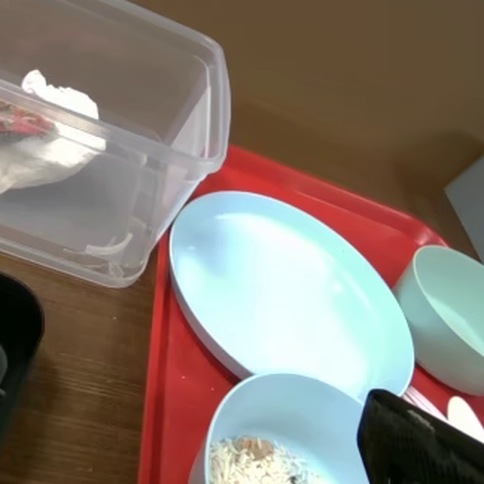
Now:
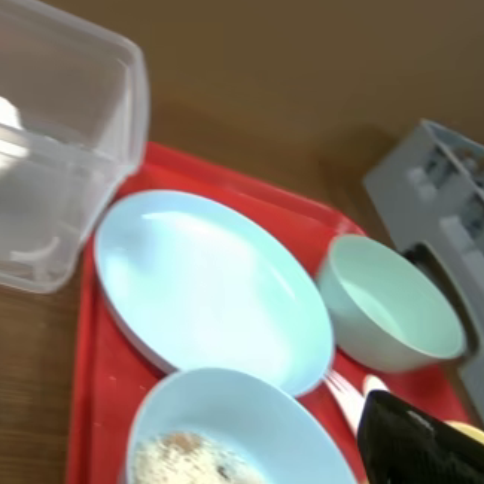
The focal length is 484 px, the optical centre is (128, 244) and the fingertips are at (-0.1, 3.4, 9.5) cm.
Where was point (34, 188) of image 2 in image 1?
[110, 183]
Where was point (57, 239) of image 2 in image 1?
[130, 234]
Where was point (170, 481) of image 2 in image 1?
out of view
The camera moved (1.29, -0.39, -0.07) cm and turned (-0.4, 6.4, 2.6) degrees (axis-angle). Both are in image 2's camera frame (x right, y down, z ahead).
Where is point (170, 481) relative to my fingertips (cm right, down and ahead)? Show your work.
Match in image 1: out of view, so can't triangulate
Estimated depth ≈ 23.3 cm
Right of the camera = (x - centre x) · depth / focal length = (170 - 128) · 23.3 / 484 = 2.0 cm
Down from the camera = (y - centre y) · depth / focal length = (481 - 244) · 23.3 / 484 = 11.4 cm
Offset = (right, down, depth) - fingertips = (2.0, 11.4, 23.3) - (-0.1, 3.4, 9.5) = (2.1, 8.0, 13.8) cm
Would closing now pinch that exact spot? no
